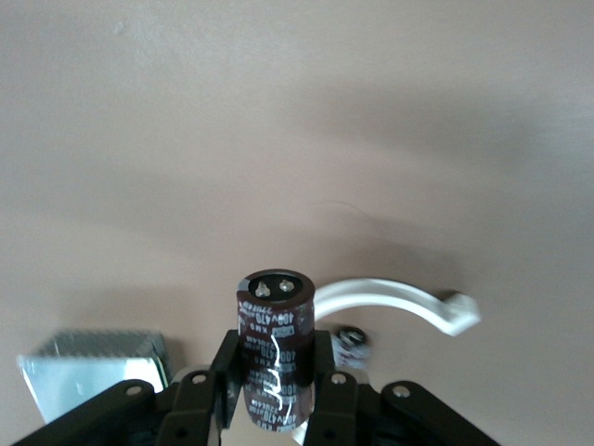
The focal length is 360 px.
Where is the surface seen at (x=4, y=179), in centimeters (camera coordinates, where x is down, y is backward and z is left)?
(-3.8, -28.9, 24.0)

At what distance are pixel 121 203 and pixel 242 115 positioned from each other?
123mm

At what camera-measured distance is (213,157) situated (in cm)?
26.4

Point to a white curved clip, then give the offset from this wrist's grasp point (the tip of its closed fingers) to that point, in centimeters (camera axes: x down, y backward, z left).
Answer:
(399, 300), offset (-0.9, -9.6, -8.3)

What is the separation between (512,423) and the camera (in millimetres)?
319

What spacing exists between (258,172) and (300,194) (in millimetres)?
35

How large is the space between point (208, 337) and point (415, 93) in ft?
0.856

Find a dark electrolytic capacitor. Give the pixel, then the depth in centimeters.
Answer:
(276, 348), 13.2 centimeters

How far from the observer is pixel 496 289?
0.904 feet

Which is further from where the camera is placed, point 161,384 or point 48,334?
point 48,334

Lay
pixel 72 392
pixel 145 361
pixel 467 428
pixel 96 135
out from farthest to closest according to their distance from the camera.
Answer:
1. pixel 72 392
2. pixel 145 361
3. pixel 96 135
4. pixel 467 428

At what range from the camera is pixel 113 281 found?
0.313 metres

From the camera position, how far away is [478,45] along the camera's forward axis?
0.720 ft

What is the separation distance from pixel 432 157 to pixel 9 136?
0.317m

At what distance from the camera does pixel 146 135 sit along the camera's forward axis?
26.3 cm

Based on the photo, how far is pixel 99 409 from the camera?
100 millimetres

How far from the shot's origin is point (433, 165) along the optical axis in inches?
9.77

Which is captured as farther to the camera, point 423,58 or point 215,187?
point 215,187

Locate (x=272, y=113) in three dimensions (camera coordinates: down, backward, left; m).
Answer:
(-0.078, -0.248, 0.019)
